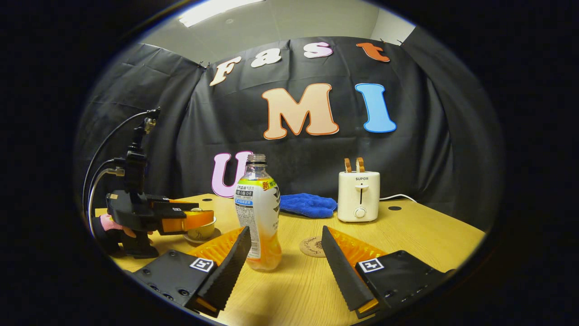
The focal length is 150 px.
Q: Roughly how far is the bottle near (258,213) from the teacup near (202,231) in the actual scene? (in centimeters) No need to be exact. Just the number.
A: 21
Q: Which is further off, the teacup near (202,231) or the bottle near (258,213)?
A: teacup
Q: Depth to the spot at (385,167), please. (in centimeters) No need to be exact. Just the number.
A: 57
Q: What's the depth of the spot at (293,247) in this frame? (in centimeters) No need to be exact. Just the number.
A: 28
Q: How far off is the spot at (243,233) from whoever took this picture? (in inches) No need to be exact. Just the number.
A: 5
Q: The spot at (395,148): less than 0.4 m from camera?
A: No
